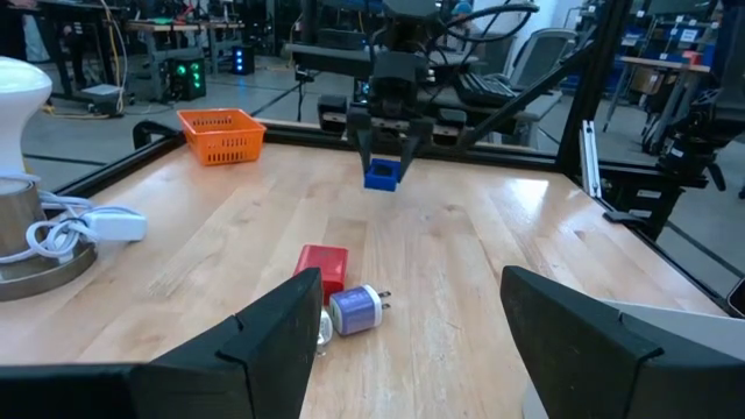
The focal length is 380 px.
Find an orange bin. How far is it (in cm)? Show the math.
Pixel: (224, 133)
Endpoints: (186, 138), (263, 134)
Span in the image = √((263 - 186)² + (138 - 134)²) = 77 px
True span ≈ 11.7 cm
Distance from the camera = focal length × true span / span in the image = 380 × 11.7 / 77 = 57.7 cm
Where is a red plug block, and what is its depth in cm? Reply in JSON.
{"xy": [319, 256], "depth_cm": 34.7}
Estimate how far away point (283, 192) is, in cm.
53.7
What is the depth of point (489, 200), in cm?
58.6
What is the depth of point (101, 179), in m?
0.49
